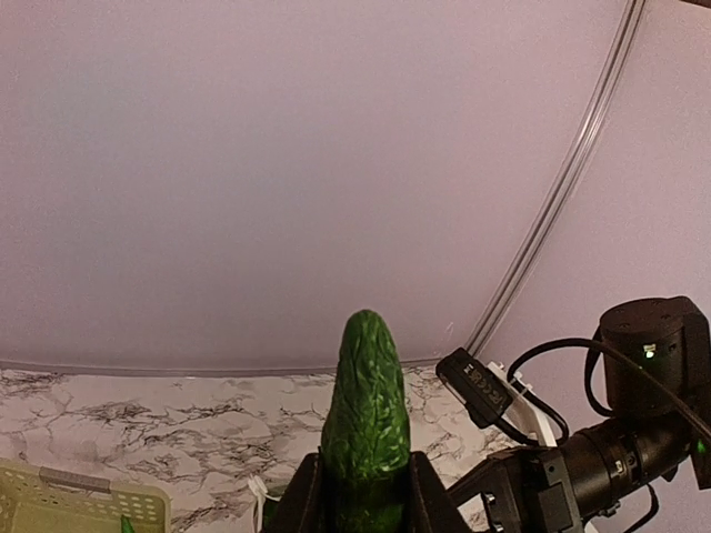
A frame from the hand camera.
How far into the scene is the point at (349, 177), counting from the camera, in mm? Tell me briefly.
Around 507 mm.
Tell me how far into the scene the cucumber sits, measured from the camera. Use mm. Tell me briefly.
Its depth is about 81 mm.
